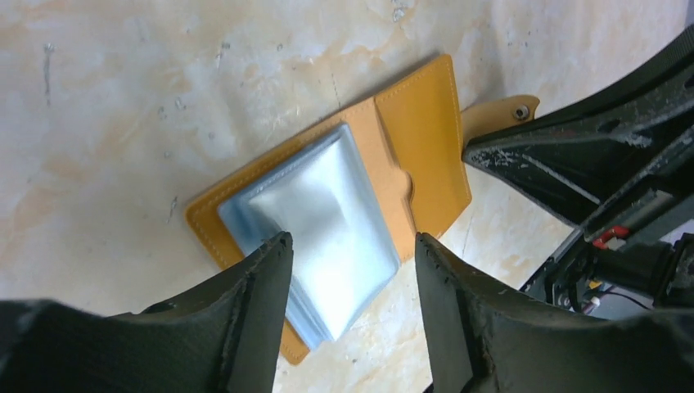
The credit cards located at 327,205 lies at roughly 17 cm from the camera.
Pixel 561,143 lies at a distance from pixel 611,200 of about 4 cm.
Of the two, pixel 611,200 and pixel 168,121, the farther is pixel 611,200.
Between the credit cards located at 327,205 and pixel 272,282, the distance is 6 cm.
